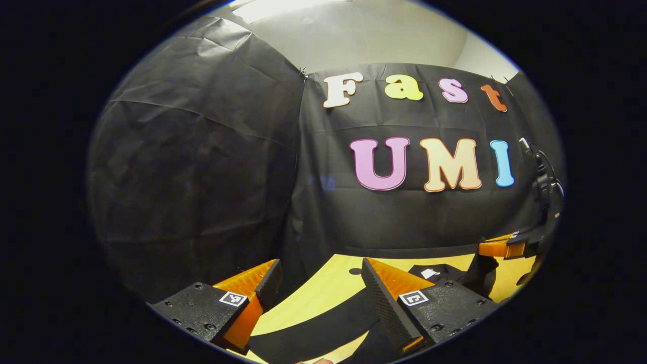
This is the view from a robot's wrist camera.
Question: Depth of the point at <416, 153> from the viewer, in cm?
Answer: 66.8 centimetres

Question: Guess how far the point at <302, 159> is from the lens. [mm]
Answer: 942 millimetres

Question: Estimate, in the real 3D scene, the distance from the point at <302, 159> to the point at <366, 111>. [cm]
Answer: 49.0 centimetres

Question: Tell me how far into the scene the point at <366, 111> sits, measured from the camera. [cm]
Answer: 79.1 centimetres

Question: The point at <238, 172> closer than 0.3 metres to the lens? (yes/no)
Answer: no

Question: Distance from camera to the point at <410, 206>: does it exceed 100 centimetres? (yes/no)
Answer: no

